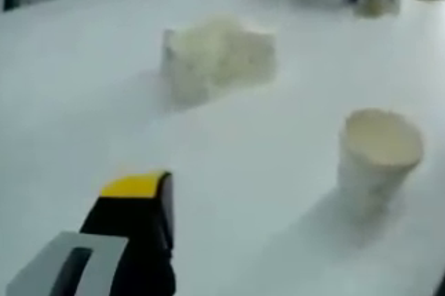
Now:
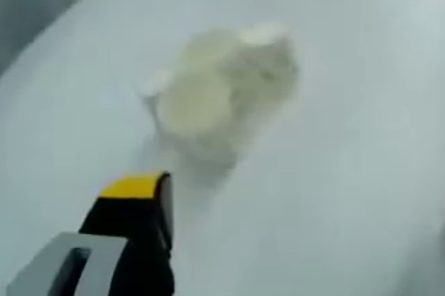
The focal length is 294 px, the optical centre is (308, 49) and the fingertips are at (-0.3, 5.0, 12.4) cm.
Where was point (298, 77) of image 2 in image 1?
[275, 74]
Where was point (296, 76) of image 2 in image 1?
[274, 72]
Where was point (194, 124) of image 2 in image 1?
[190, 53]
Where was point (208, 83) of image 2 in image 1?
[211, 37]
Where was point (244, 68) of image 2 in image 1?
[238, 46]
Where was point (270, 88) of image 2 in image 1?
[251, 71]
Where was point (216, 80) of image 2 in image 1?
[217, 39]
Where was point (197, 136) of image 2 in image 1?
[187, 61]
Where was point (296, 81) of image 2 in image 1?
[273, 76]
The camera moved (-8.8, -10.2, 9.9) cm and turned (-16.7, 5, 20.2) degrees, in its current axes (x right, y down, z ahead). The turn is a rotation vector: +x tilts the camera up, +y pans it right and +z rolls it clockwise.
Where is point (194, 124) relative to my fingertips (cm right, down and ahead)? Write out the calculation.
Same point in image 1: (190, 53)
Lens distortion: large, but it has little effect on this depth
With the camera's turn undone = (190, 53) rotated by (16.7, -5, -20.2) degrees = (151, 14)
Shift in y = 14 - 124 = -110 px
Pixels from centre = 14 - 49 = -35 px
Depth = (focal length * move down - pixels from centre * move ahead) / shift = (294 * (-10.2) - (-35) * 9.9) / (-110) = (-2998.8 - (-346.5)) / (-110) = -2652.3 / (-110) = 24.1 cm
Right of the camera ~ -10.1 cm
Down from the camera ~ 6.7 cm
Offset = (right, down, depth) - fingertips = (-10.1, 6.7, 24.1) - (-0.3, 5.0, 12.4) = (-9.8, 1.7, 11.7) cm
Between the fingers? no
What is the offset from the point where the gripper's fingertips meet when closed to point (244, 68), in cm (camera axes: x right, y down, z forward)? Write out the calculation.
Same point in image 1: (238, 46)
Lens distortion: small
With the camera's turn undone = (238, 46) rotated by (16.7, -5, -20.2) degrees = (196, -11)
Shift in y = -11 - 68 = -79 px
Pixels from centre = -11 - 49 = -60 px
Depth = (focal length * move down - pixels from centre * move ahead) / shift = (294 * (-10.2) - (-60) * 9.9) / (-79) = (-2998.8 - (-594)) / (-79) = -2404.8 / (-79) = 30.4 cm
Right of the camera ~ -6.8 cm
Down from the camera ~ 2.0 cm
Offset = (right, down, depth) - fingertips = (-6.8, 2.0, 30.4) - (-0.3, 5.0, 12.4) = (-6.5, -3.0, 18.0) cm
Between the fingers? no
